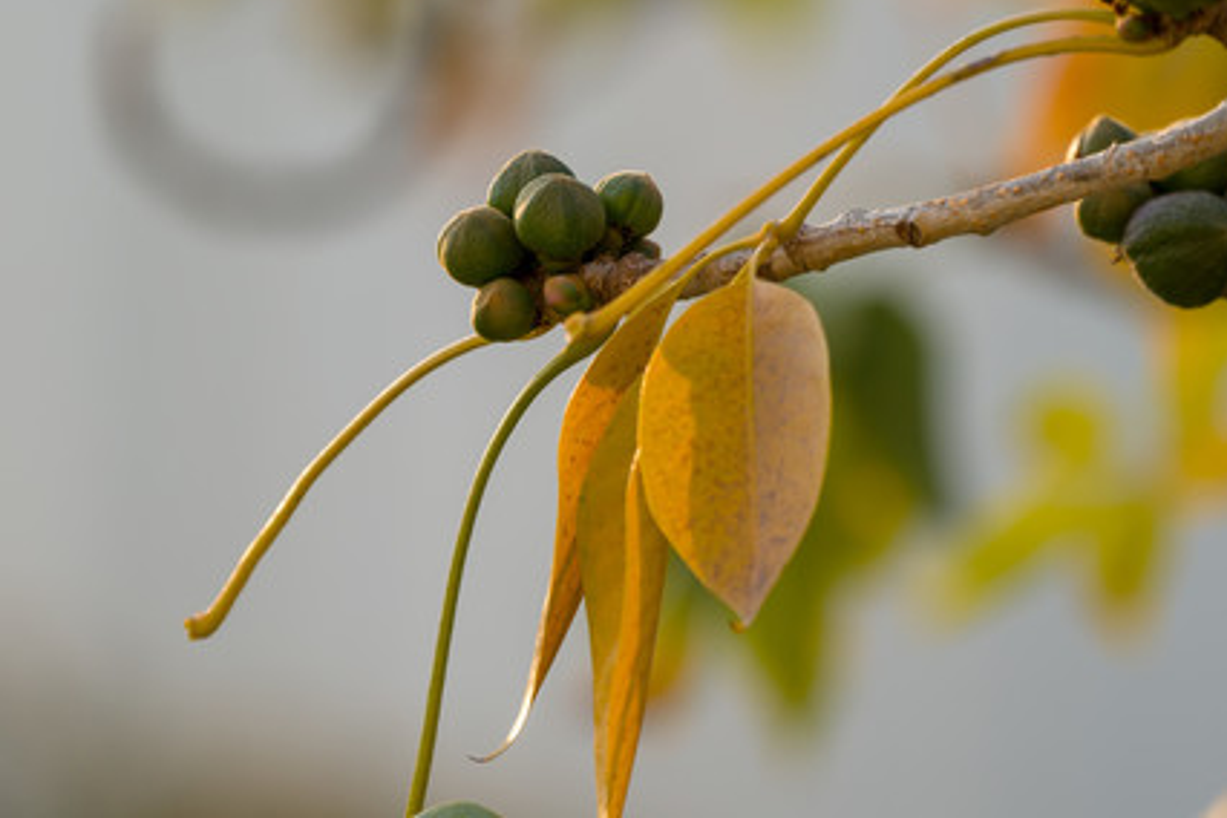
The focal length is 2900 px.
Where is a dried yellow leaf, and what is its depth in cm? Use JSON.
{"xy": [738, 436], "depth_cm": 40.1}
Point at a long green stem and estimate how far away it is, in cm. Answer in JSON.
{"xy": [828, 148], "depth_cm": 41.7}
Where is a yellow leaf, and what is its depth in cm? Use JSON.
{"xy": [571, 479], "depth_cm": 42.6}
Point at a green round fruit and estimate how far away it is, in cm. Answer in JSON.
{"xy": [1185, 246], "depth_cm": 44.1}
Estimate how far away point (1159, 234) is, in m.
0.441
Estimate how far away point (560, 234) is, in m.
0.432
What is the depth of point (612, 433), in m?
0.421
